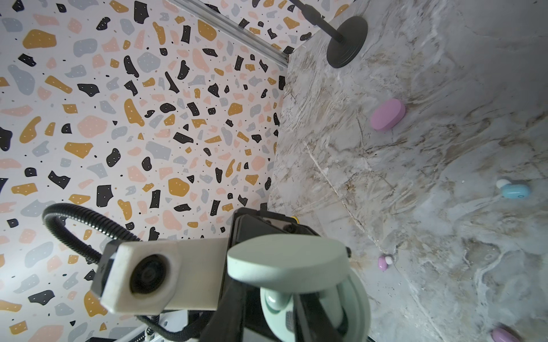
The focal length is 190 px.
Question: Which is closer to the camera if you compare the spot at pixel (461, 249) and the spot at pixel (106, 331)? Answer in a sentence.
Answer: Depth-wise, of the spot at pixel (461, 249) and the spot at pixel (106, 331), the nearer is the spot at pixel (461, 249).

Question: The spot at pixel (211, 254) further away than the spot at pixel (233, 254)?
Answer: yes

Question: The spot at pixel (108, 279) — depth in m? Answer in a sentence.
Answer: The distance from the camera to the spot at pixel (108, 279) is 0.103 meters.

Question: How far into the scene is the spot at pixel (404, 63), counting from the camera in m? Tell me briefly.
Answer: The depth of the spot at pixel (404, 63) is 0.370 meters.

